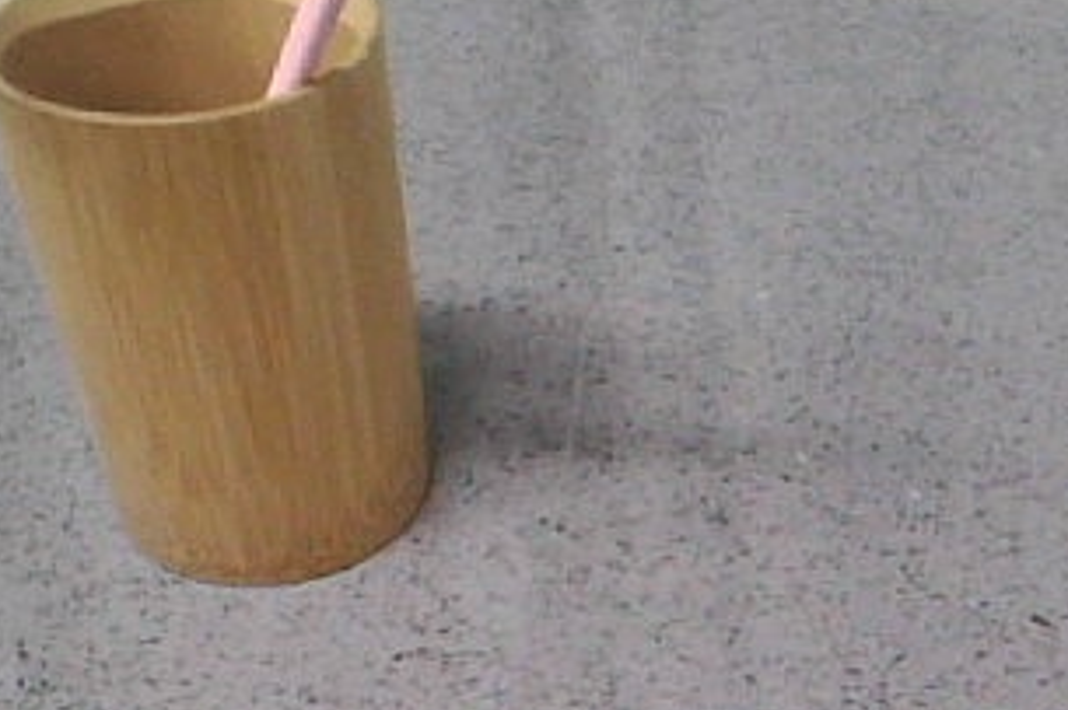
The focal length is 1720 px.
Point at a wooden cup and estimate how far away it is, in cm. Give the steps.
Position in the image: (215, 225)
Edge pixels: (57, 312), (399, 199)
Apparent size = sqrt((399 - 57)^2 + (312 - 199)^2) = 360 px
True size: about 7.6 cm
Depth = focal length * true size / apparent size = 1720 * 7.6 / 360 = 36.3 cm
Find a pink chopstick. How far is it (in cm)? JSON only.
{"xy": [316, 5], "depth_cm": 32.5}
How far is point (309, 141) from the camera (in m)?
0.34
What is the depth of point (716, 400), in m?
0.47
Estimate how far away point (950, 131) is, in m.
0.58
